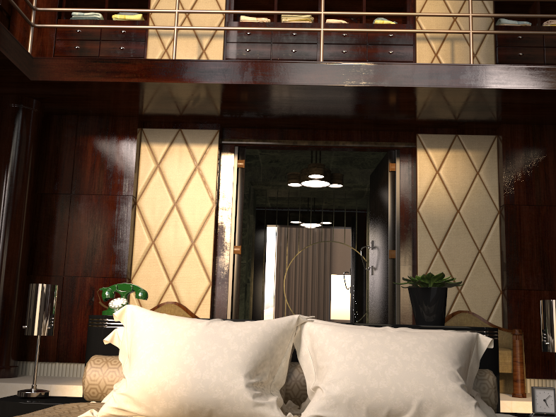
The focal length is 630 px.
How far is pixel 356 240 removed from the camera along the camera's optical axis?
6.53 m

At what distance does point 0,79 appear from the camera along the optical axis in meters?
4.13

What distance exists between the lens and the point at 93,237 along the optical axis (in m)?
4.56

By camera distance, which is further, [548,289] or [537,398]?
[548,289]

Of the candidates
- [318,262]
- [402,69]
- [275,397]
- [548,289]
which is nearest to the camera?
[275,397]

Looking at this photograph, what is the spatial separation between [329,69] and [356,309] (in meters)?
3.04

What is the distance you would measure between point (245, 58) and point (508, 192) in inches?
88.3

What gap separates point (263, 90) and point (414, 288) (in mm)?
2170

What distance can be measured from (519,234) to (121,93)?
296 cm

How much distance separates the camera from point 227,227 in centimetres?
478

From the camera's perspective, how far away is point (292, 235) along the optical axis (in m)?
6.56

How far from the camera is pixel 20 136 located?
14.3 feet

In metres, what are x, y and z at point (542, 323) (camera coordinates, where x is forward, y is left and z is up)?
(2.19, -0.93, -0.40)

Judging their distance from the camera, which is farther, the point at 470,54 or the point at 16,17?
the point at 16,17

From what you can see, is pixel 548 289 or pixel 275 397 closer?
pixel 275 397

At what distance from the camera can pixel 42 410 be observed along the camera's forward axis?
1.73 m

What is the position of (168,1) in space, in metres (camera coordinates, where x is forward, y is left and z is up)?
(5.03, 0.87, 1.64)

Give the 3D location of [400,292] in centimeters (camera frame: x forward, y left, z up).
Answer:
(465, -91, -63)

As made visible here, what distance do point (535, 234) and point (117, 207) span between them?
302cm

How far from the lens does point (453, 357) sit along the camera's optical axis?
159cm

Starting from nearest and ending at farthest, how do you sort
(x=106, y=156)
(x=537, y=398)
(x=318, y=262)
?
(x=537, y=398) → (x=106, y=156) → (x=318, y=262)

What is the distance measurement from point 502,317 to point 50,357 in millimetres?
3224

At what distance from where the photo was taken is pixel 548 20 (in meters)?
5.30
